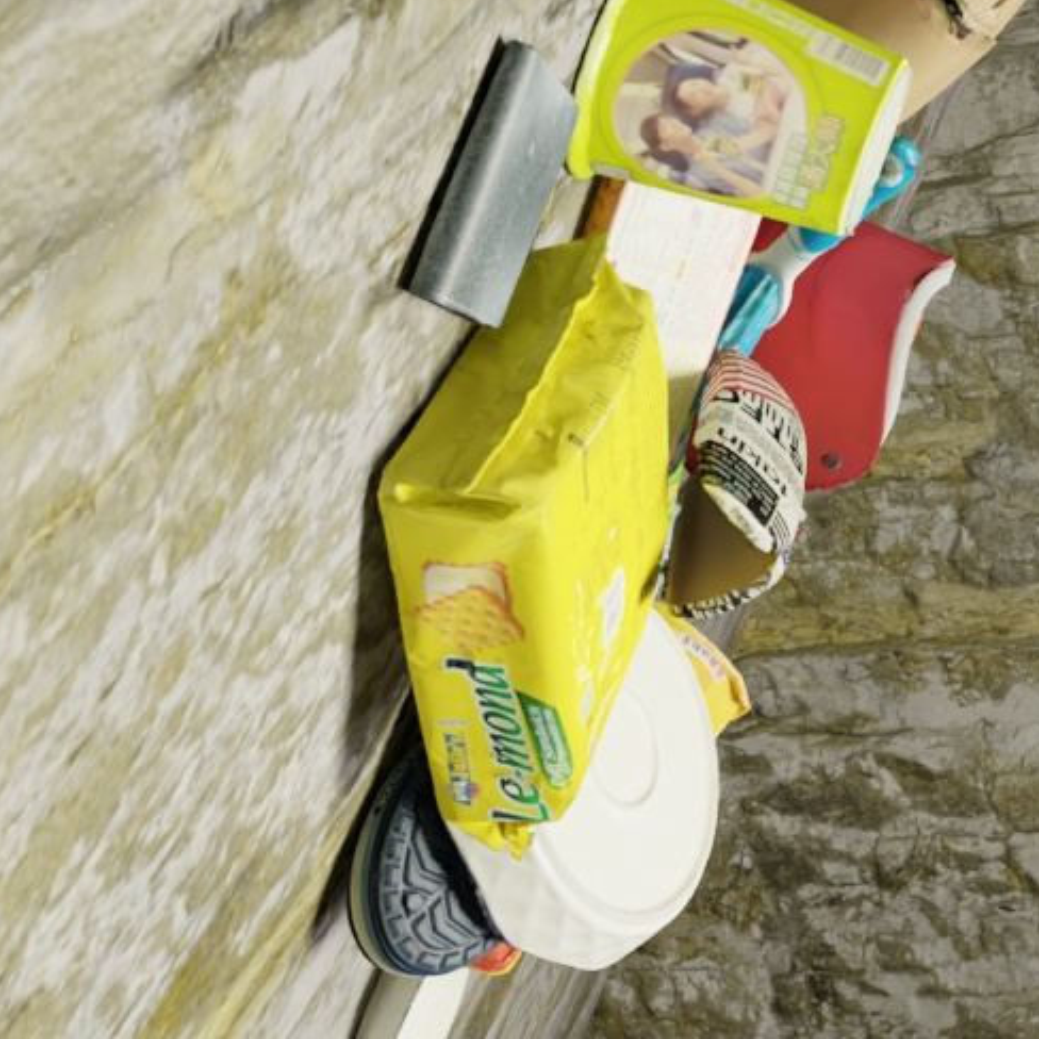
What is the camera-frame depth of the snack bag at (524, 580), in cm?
83.7
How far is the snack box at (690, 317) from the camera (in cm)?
92.5
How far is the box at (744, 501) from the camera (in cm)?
93.0
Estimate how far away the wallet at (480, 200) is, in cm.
72.9
